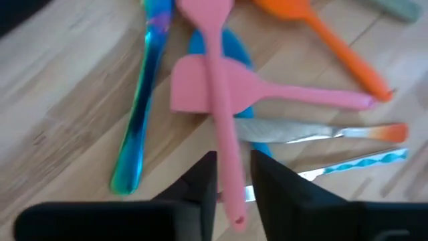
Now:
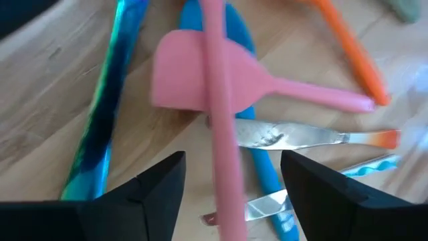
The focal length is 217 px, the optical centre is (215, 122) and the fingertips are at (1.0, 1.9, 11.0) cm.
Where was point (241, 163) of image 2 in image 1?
[242, 154]
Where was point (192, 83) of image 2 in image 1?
[200, 93]
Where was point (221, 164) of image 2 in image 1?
[224, 156]
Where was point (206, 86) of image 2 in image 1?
[210, 95]
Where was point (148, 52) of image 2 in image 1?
[169, 71]
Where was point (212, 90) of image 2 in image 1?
[214, 98]
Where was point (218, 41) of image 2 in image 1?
[217, 61]
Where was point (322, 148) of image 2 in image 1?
[323, 141]
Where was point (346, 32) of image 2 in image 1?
[335, 40]
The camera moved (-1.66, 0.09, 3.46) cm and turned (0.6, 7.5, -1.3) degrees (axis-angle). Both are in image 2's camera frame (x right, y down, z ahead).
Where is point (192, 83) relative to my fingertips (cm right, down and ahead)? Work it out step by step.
In image 1: (200, 93)
Lens distortion: small
Corrected for the turn = (200, 93) rotated by (-0.6, -7.5, 1.3) degrees = (172, 94)
Disparity in x = 172 - 192 = -20 px
Pixels from centre = 172 - 215 = -43 px
Depth = (focal length * move right - pixels from centre * move ahead) / disparity = (217 * (-1.66) - (-43) * 3.46) / (-20) = (-360.22 - (-148.78)) / (-20) = -211.44 / (-20) = 10.6 cm
Right of the camera = (x - centre x) * depth / focal length = (192 - 215) * 10.6 / 217 = -1.1 cm
Down from the camera = (y - centre y) * depth / focal length = (83 - 122) * 10.6 / 217 = -1.9 cm
Offset = (right, down, depth) - fingertips = (-1.1, -1.9, 10.6) - (1.0, 1.9, 11.0) = (-2.1, -3.8, -0.4) cm
Is that point where the fingertips would close? no
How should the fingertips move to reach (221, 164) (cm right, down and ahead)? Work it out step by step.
In image 1: (224, 156)
Lens distortion: small
Corrected for the turn = (224, 156) rotated by (-0.6, -7.5, 1.3) degrees = (195, 158)
Disparity in x = 195 - 221 = -26 px
Pixels from centre = 195 - 215 = -20 px
Depth = (focal length * move right - pixels from centre * move ahead) / disparity = (217 * (-1.66) - (-20) * 3.46) / (-26) = (-360.22 - (-69.2)) / (-26) = -291.02 / (-26) = 11.2 cm
Right of the camera = (x - centre x) * depth / focal length = (221 - 215) * 11.2 / 217 = 0.3 cm
Down from the camera = (y - centre y) * depth / focal length = (164 - 122) * 11.2 / 217 = 2.2 cm
Offset = (right, down, depth) - fingertips = (0.3, 2.2, 11.2) - (1.0, 1.9, 11.0) = (-0.7, 0.3, 0.2) cm
Is that point where the fingertips would close? yes
